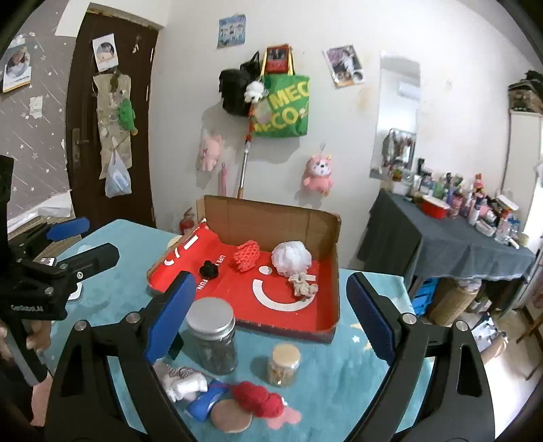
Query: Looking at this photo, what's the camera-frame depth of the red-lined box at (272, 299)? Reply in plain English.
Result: Close to 400 mm.
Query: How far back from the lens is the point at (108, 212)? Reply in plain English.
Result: Approximately 1208 mm.
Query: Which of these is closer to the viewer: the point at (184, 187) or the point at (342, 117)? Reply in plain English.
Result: The point at (342, 117).
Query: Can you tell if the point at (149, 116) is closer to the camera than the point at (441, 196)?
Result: no
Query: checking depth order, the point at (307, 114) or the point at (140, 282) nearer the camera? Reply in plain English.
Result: It looks like the point at (140, 282) is nearer.
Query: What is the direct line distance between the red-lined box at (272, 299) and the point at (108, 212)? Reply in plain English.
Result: ~1454 mm
